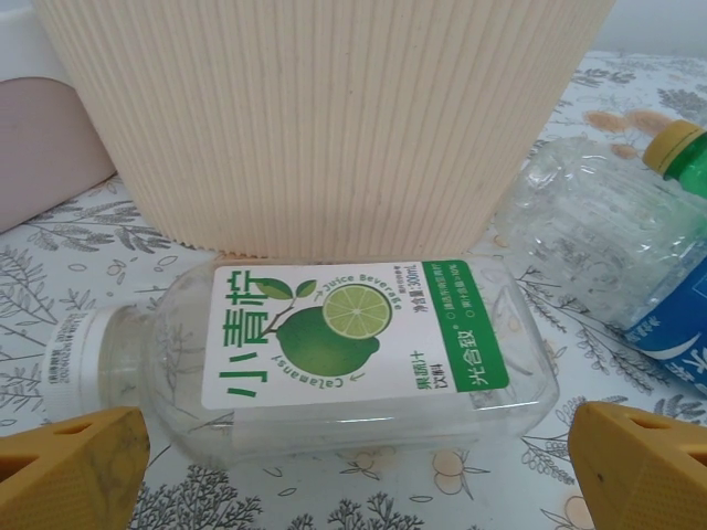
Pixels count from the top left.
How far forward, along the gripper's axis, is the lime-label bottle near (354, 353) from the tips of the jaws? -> 4.2 cm ahead.
